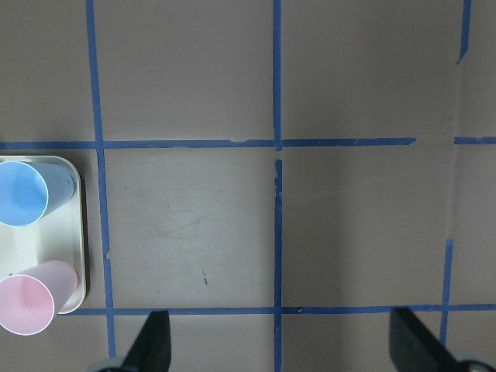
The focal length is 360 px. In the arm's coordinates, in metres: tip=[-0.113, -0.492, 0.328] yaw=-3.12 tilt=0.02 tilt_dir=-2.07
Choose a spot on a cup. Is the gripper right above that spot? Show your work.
Cup: at (35, 294)
Where the gripper would land: (258, 206)
Offset right in the image ≈ -0.302 m
Offset up in the image ≈ -0.109 m
Image right, in the arm's axes = (cos(yaw), sin(yaw)) = (cos(-3.12), sin(-3.12)) = (-1.000, -0.022)
Image up, in the arm's axes = (-sin(yaw), cos(yaw)) = (0.022, -1.000)
Move = offset right × image right + offset up × image up = -0.302 × (-1.000, -0.022) + (-0.109) × (0.022, -1.000) = (0.300, 0.116) m
Target = tip + move = (-0.113, -0.492) + (0.300, 0.116) = (0.187, -0.376) m
Distance to move = √(0.300² + 0.116²) = 0.322 m
Lined up (within 0.02 m)? 0.322 ≥ 0.02, so no
